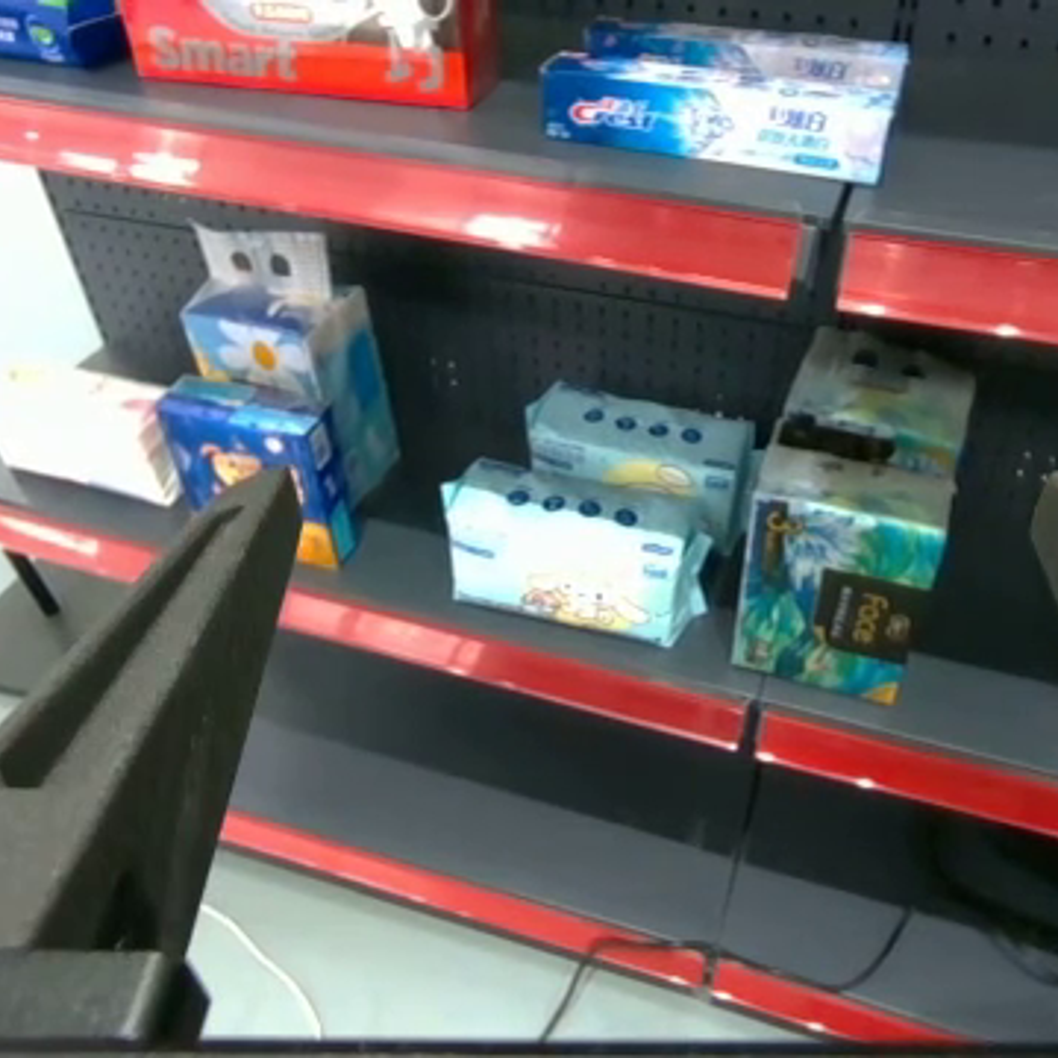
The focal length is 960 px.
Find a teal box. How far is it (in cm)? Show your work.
Pixel: (847, 542)
Edge pixels: (748, 550), (928, 594)
Size in the image = sqrt((928 - 748)**2 + (594 - 550)**2) = 185 px
True size ~ 12.9 cm
Depth = focal length * true size / size in the image = 960 * 12.9 / 185 = 66.9 cm
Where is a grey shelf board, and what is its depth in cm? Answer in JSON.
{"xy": [997, 718], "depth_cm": 75.6}
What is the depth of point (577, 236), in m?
0.530
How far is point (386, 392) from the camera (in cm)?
99.5
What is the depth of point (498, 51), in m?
0.633
